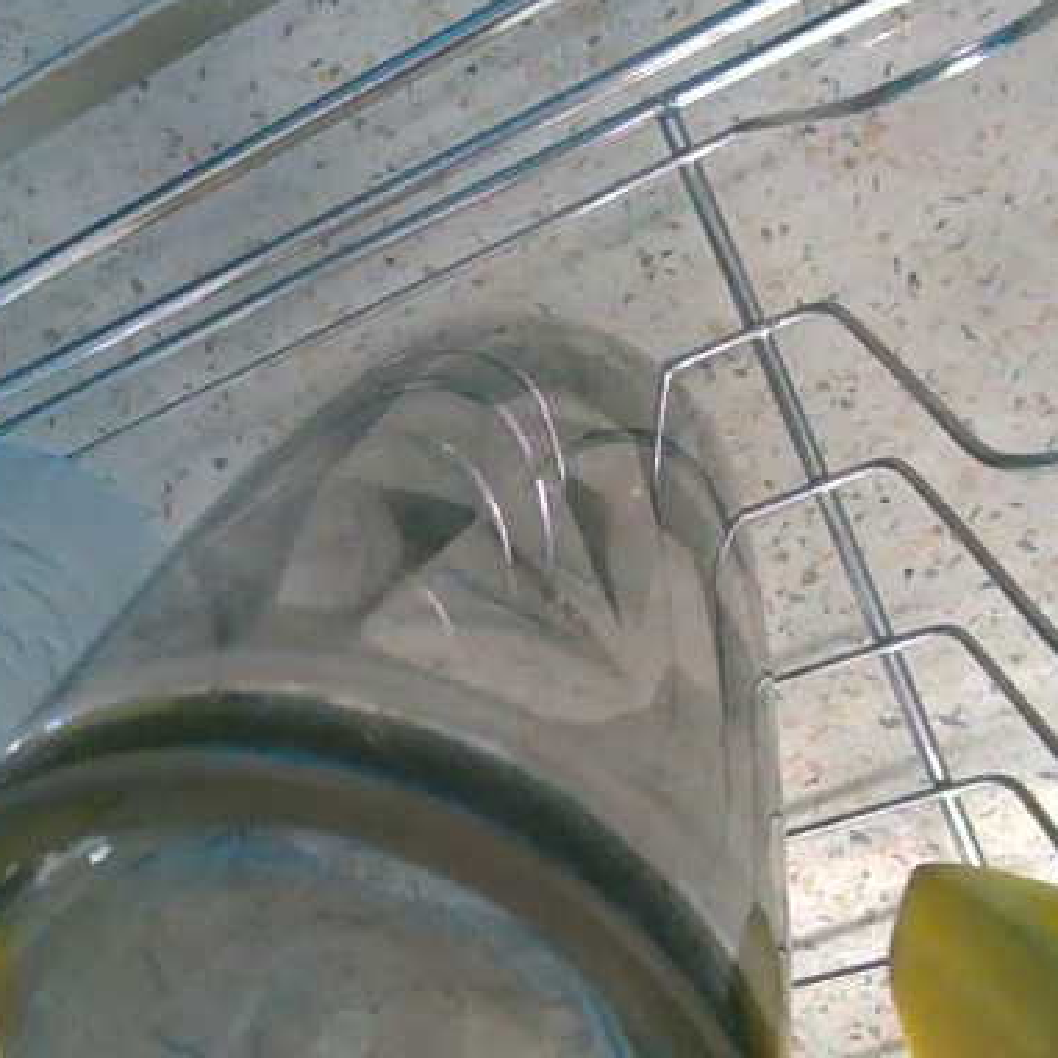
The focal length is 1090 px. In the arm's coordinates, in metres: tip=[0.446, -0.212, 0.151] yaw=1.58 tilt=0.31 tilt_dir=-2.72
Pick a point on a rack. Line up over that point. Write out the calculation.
Rack: at (601, 156)
Where the gripper would land: (420, 920)
Gap right in the image ≈ 0.017 m
Gap up in the image ≈ 0.081 m
Image right, in the arm's axes = (cos(yaw), sin(yaw)) = (cos(1.58), sin(1.58)) = (-0.009, 1.000)
Image up, in the arm's axes = (-sin(yaw), cos(yaw)) = (-1.000, -0.009)
Move = gap right × image right + gap up × image up = 0.017 × (-0.009, 1.000) + 0.081 × (-1.000, -0.009) = (-0.081, 0.016) m
New position = tip + move = (0.446, -0.212) + (-0.081, 0.016) = (0.365, -0.196) m
Distance to move = √((-0.081)² + 0.016²) = 0.083 m
Lined up before moving (within 0.02 m)? 0.083 ≥ 0.02, so no
